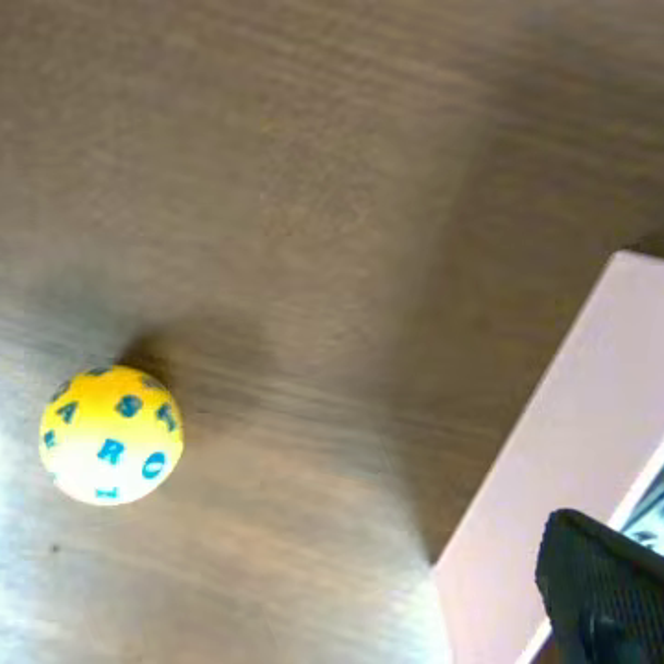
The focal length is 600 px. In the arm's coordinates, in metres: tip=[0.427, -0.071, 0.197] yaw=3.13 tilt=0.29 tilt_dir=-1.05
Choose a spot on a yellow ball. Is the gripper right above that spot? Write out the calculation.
Yellow ball: pixel (109, 430)
Spot straight below the gripper: (324, 317)
Offset right in the image ~ -0.089 m
Offset up in the image ~ -0.044 m
Image right, in the arm's axes = (cos(yaw), sin(yaw)) = (cos(3.13), sin(3.13)) = (-1.000, 0.012)
Image up, in the arm's axes = (-sin(yaw), cos(yaw)) = (-0.012, -1.000)
Move = offset right * image right + offset up * image up = -0.089 * (-1.000, 0.012) + (-0.044) * (-0.012, -1.000) = (0.090, 0.043) m
Target = tip + move = (0.427, -0.071) + (0.090, 0.043) = (0.517, -0.028) m
Distance to move = sqrt(0.090**2 + 0.043**2) = 0.100 m
Lined up (within 0.02 m)? 0.100 >= 0.02, so no
